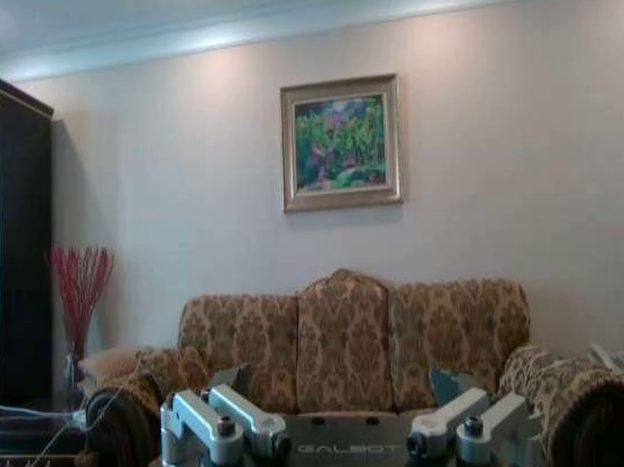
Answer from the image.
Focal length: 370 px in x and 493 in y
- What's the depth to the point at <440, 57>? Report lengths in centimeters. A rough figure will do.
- 242 cm
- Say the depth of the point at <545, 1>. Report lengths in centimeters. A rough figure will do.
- 234 cm
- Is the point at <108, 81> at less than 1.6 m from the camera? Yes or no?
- no
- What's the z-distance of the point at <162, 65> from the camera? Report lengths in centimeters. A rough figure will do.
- 276 cm
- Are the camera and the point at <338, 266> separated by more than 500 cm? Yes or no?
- no
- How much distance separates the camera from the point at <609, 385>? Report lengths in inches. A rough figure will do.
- 51 in
